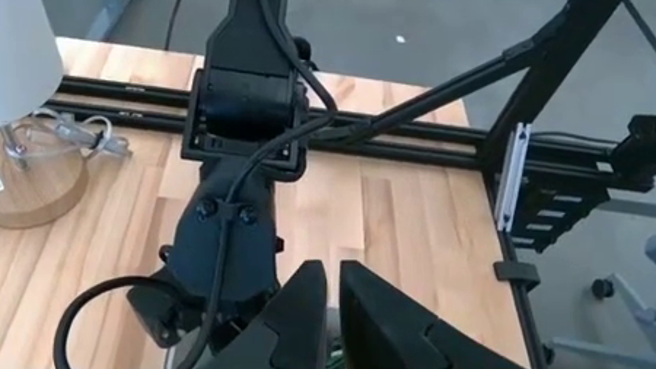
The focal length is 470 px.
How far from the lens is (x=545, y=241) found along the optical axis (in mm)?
881

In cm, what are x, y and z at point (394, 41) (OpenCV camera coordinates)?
(32.9, -72.2, 245.1)

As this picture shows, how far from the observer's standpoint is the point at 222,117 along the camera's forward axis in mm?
320

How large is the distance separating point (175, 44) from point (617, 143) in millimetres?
1858

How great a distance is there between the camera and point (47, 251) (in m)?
0.53

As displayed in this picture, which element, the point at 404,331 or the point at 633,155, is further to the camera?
the point at 633,155

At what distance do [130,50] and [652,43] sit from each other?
3.09m

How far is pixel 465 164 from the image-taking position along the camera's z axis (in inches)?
29.57

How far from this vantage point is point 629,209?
203.0 centimetres

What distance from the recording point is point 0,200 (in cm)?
52.3

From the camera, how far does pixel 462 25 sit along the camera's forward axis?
267.5 cm

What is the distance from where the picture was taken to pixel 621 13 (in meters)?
3.15

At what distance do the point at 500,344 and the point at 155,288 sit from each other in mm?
437

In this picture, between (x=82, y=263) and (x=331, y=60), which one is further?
(x=331, y=60)

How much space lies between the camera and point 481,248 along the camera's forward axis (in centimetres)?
66.6

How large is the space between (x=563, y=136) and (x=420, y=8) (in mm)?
2085

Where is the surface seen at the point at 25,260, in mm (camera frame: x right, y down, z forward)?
(-352, 88, 517)

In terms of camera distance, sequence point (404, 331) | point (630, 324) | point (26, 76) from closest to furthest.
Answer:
point (404, 331)
point (26, 76)
point (630, 324)

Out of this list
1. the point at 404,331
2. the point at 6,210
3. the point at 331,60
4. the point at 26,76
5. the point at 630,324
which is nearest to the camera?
the point at 404,331

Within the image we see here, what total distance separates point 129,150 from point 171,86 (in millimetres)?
140

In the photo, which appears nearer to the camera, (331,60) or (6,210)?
(6,210)

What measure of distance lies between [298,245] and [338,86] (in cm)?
32.1

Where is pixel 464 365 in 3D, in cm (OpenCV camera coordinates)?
(1.7, 2.3, 6.1)
